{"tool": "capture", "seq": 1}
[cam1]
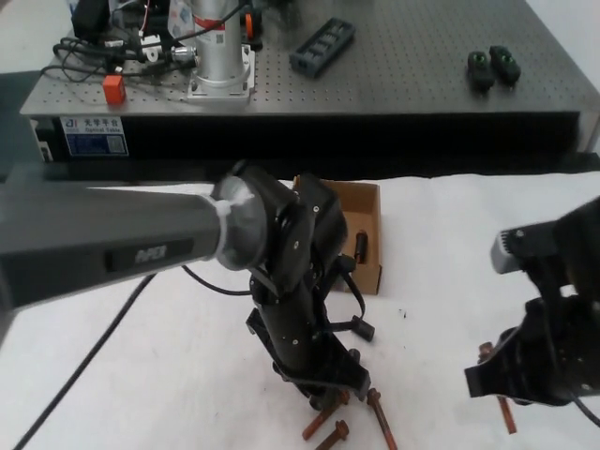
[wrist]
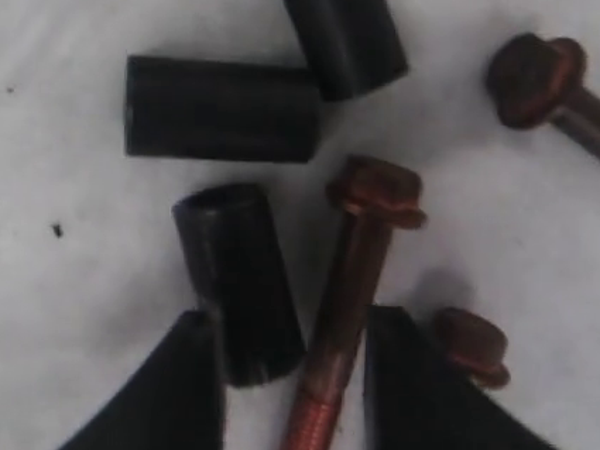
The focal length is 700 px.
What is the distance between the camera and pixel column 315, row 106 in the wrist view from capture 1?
approximately 0.123 metres
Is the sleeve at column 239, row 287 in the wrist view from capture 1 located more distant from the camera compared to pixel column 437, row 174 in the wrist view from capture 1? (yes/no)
no
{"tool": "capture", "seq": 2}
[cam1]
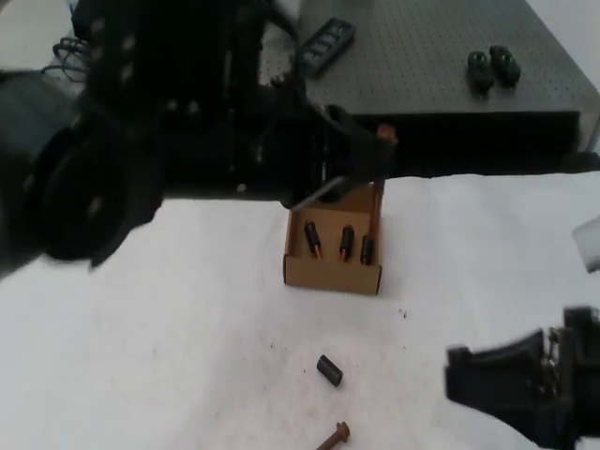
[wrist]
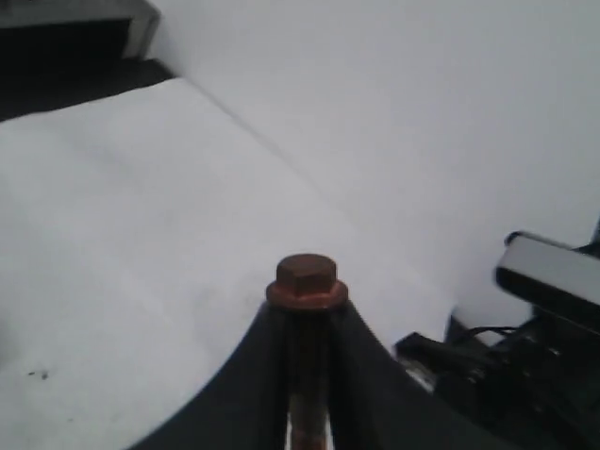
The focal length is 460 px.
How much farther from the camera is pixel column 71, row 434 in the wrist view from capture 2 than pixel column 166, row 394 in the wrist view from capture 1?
0.267 metres
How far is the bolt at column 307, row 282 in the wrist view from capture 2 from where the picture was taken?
approximately 0.104 metres
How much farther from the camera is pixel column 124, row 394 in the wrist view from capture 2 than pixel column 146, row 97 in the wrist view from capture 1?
0.282 metres
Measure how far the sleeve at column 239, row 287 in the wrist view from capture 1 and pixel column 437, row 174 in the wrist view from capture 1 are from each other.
approximately 0.051 metres
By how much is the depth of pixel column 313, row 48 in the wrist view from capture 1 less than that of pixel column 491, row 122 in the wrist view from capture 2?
0.447 metres
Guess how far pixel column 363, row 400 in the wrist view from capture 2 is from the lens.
approximately 0.074 metres
